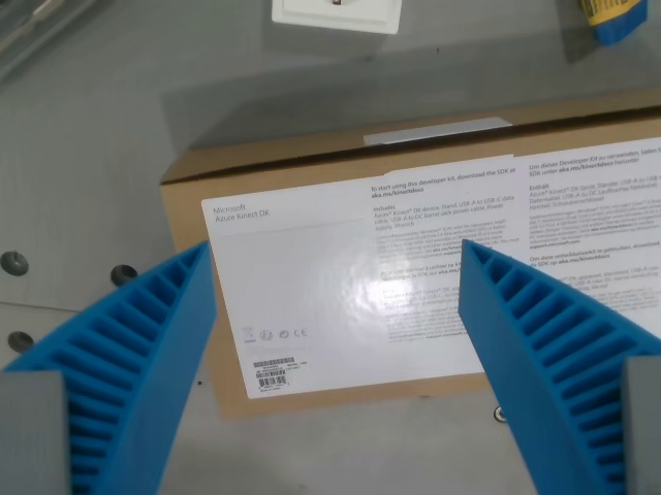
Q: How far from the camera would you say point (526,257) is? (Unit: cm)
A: I'd estimate 33.6 cm.
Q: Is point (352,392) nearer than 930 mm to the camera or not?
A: yes
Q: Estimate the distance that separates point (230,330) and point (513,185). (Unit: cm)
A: roughly 17.3 cm
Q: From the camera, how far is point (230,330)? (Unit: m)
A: Estimated at 0.354 m.
